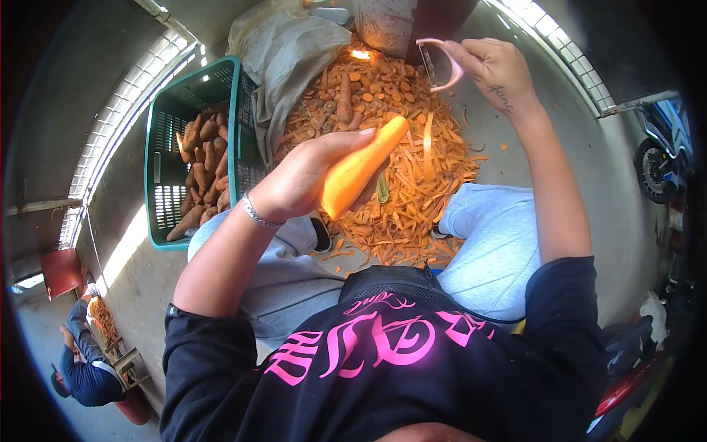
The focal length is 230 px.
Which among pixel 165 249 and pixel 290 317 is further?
pixel 165 249

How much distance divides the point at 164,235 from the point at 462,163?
97.3 centimetres

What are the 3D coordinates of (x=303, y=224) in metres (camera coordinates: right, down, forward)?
(-0.133, 0.007, 0.578)

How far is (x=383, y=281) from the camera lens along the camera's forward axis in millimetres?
337

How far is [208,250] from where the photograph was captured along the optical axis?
0.678ft

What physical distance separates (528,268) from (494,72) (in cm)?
29.0

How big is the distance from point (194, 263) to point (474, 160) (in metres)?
0.83

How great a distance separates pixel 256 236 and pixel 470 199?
0.53 meters

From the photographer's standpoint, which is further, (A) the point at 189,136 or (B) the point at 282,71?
(A) the point at 189,136

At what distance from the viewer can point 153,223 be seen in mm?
461

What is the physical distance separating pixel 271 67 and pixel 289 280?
21.78 inches

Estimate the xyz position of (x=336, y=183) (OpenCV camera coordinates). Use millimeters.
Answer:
(-15, -31, 178)

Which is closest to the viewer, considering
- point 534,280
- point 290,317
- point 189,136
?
point 534,280

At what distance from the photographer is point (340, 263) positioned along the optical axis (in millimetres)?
759

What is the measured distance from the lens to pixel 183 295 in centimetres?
21.0

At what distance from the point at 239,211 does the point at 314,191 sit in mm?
77

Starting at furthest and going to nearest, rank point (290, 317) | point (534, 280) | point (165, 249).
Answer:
point (165, 249) → point (290, 317) → point (534, 280)

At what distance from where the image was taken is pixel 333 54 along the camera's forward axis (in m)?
0.55

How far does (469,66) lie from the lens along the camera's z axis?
177mm

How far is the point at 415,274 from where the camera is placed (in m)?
0.36

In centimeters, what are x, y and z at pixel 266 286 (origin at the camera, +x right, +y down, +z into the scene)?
(-13.6, 10.0, 32.0)

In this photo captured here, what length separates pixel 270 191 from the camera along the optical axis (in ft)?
0.59
